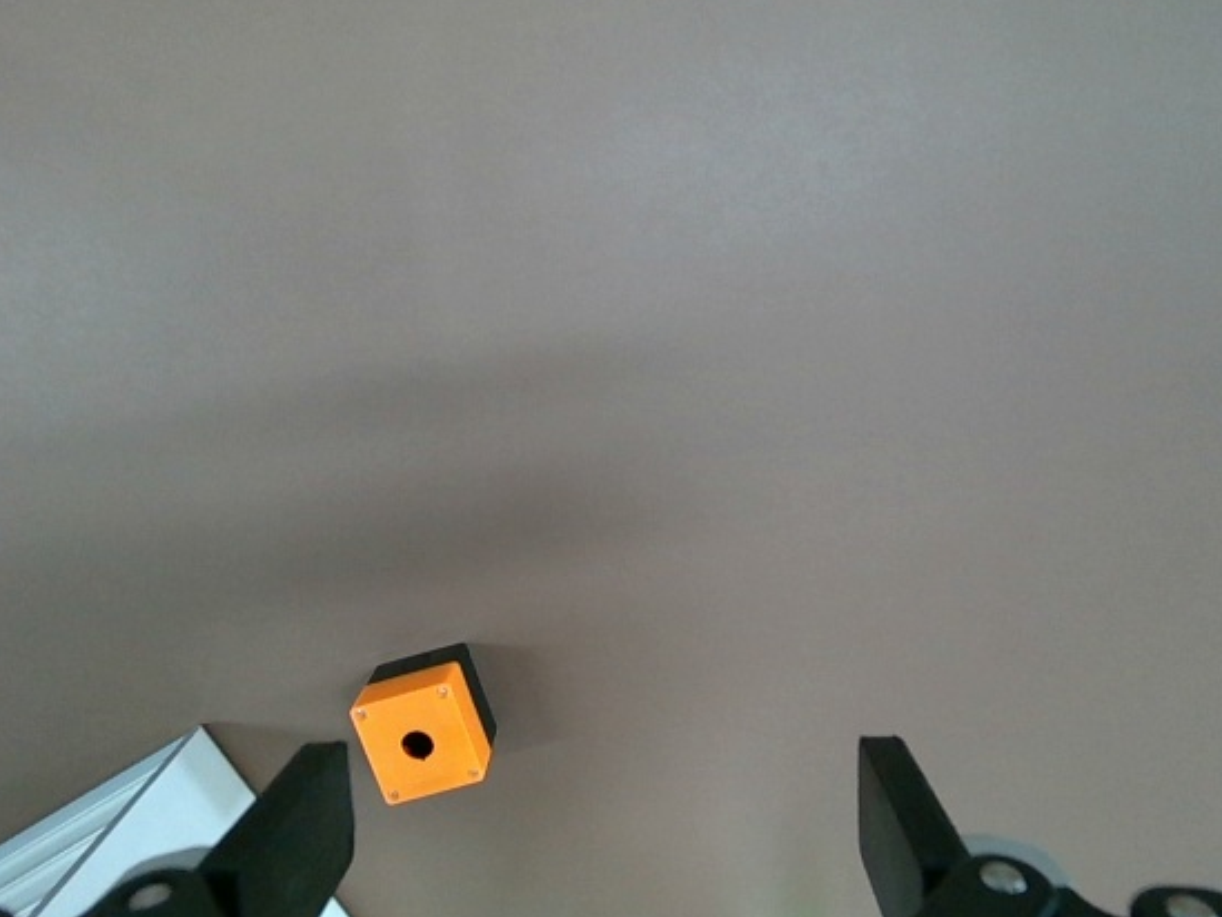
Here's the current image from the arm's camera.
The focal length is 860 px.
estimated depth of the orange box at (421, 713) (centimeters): 58.2
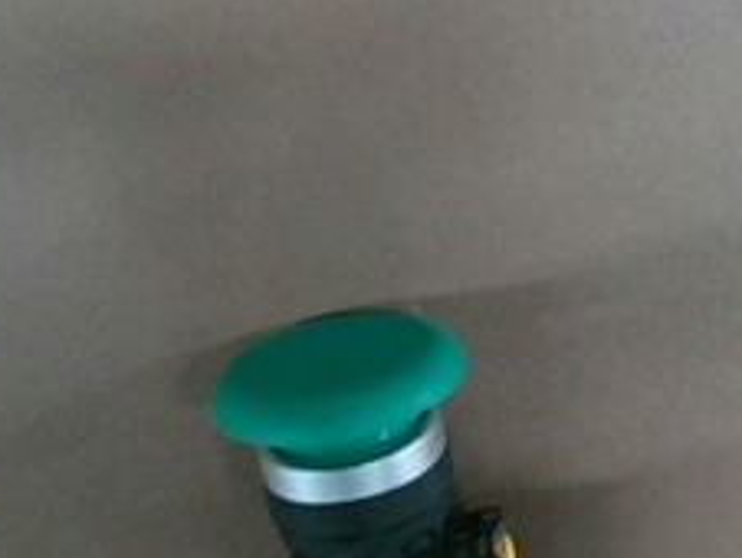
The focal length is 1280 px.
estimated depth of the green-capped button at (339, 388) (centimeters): 19.1
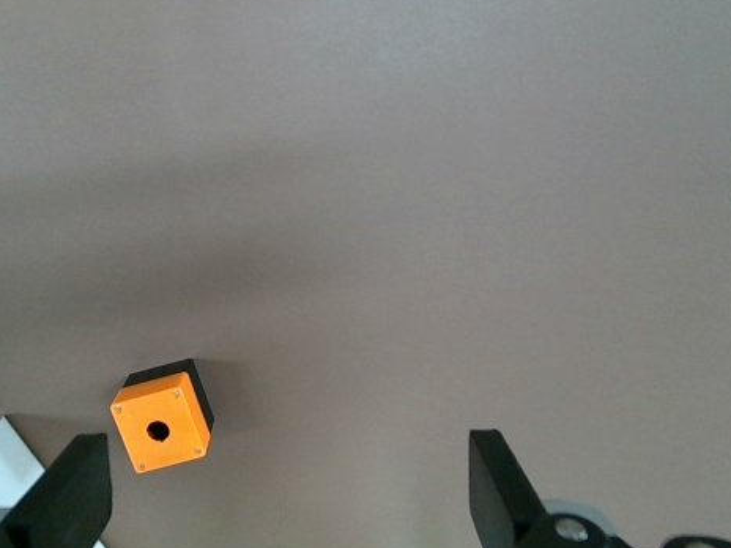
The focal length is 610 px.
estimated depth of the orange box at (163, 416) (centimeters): 58.1
